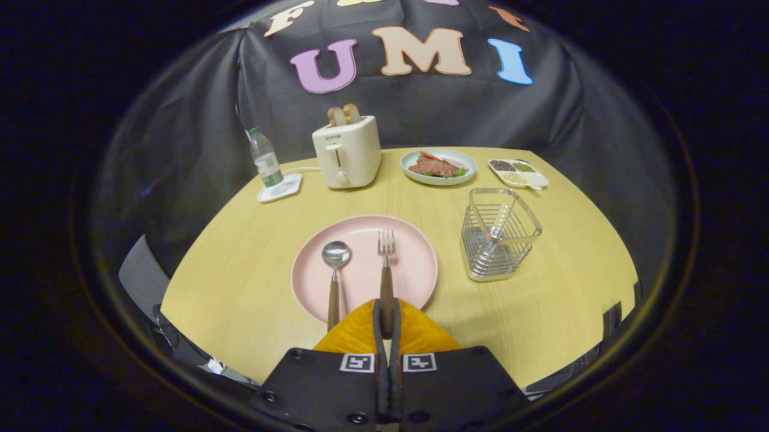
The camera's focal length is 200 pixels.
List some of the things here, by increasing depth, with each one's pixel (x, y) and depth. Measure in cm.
1. pink plate: [414, 264], 27.5 cm
2. metal wire basket: [500, 229], 28.3 cm
3. spoon with wooden handle: [336, 254], 29.6 cm
4. white toaster: [348, 155], 40.6 cm
5. green plastic bottle: [262, 151], 41.5 cm
6. white divided dish: [536, 180], 42.1 cm
7. cooked meat: [425, 165], 47.3 cm
8. white divided dish: [409, 159], 55.9 cm
9. white coaster: [292, 182], 56.2 cm

